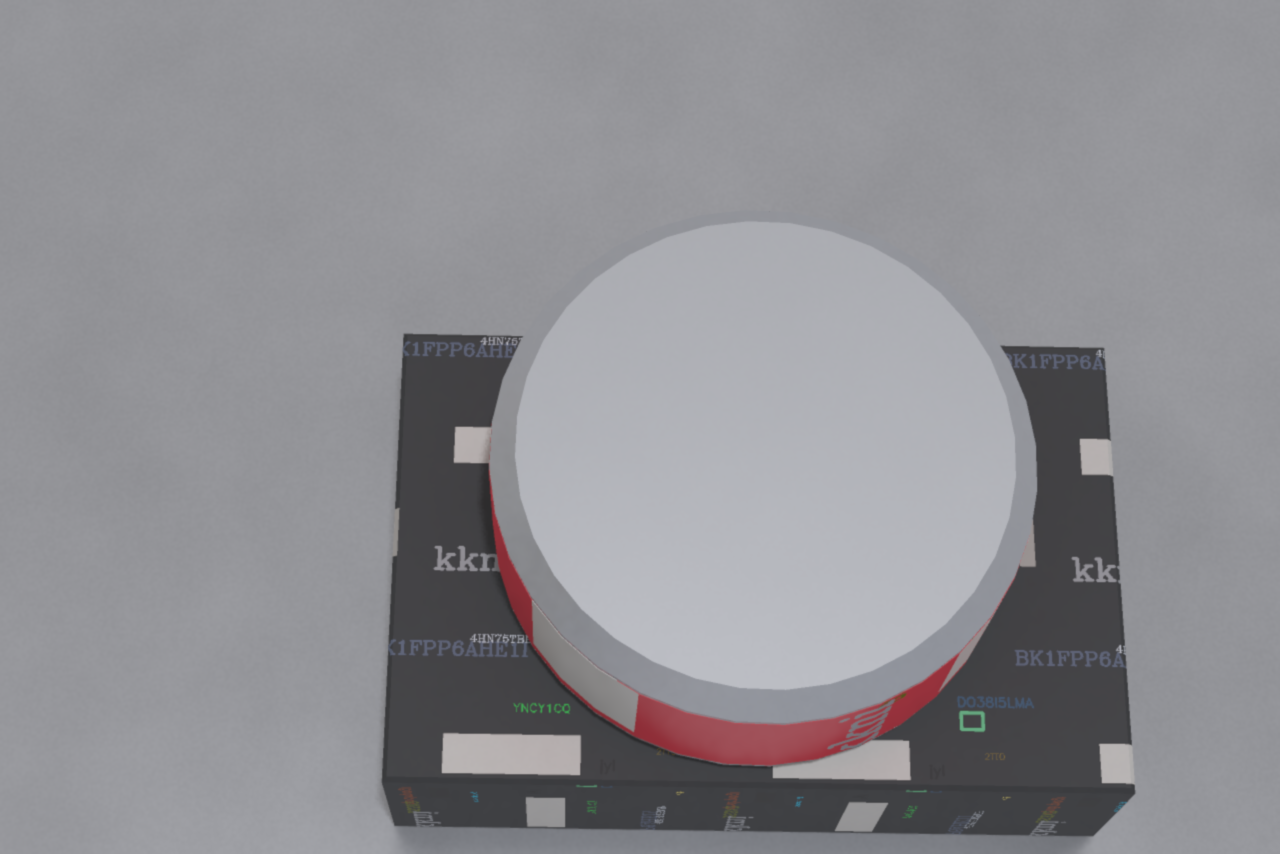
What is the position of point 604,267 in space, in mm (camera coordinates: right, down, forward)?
(-6, -25, 377)

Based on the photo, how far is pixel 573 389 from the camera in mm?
368

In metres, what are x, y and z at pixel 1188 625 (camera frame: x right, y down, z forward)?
(0.099, 0.036, 0.430)

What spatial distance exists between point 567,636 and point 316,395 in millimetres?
104

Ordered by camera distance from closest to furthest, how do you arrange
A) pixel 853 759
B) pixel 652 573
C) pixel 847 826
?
pixel 652 573, pixel 853 759, pixel 847 826

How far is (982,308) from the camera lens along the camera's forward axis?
0.452m

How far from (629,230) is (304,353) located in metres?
0.066

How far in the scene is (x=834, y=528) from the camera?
0.361m

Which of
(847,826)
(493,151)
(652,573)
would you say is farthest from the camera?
(493,151)

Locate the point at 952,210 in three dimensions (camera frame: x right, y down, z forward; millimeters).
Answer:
(60, -42, 459)

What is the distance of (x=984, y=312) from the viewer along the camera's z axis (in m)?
0.451

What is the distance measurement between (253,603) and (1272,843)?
7.25 inches

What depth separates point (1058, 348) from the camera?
41.2 centimetres

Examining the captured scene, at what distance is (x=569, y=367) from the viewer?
1.211 feet

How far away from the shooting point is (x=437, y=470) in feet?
1.311

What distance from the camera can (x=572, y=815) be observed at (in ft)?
1.319

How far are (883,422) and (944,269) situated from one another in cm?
9.4

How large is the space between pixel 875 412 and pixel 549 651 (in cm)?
6.3

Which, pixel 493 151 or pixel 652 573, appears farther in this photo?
pixel 493 151

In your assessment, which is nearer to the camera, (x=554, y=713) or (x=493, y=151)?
(x=554, y=713)

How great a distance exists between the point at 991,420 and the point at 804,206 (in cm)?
10.2

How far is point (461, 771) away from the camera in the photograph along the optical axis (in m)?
0.381
